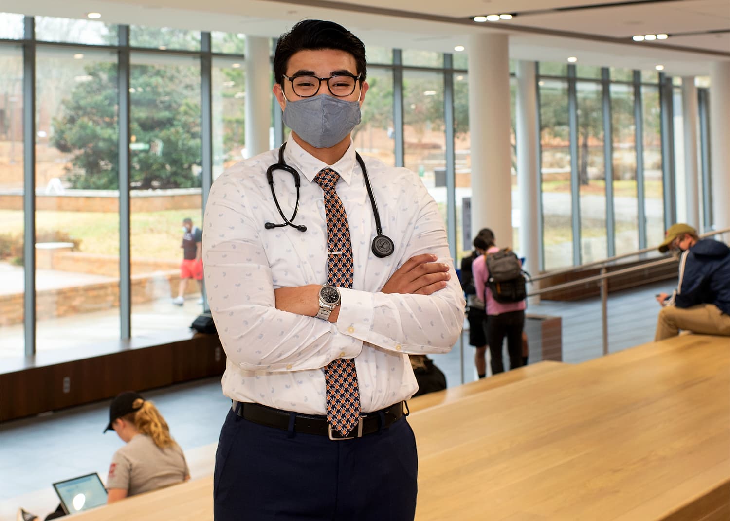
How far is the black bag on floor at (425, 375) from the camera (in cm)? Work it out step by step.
Edges: (425, 355), (425, 394)
Actual span ≈ 30.1 cm
Apparent span = 394 - 355 = 39 px
Focal length ≈ 780 px
Depth = focal length · actual span / apparent span = 780 · 30.1 / 39 = 602.0 cm
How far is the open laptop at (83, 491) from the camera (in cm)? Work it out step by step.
Edges: (59, 499), (104, 486)
Actual span ≈ 26.8 cm
Apparent span = √((104 - 59)² + (499 - 486)²) = 47 px
Depth = focal length · actual span / apparent span = 780 · 26.8 / 47 = 444.8 cm
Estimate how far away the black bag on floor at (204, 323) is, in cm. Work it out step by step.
Edges: (190, 326), (215, 326)
Actual span ≈ 33.0 cm
Apparent span = 215 - 190 = 25 px
Depth = focal length · actual span / apparent span = 780 · 33.0 / 25 = 1029.6 cm
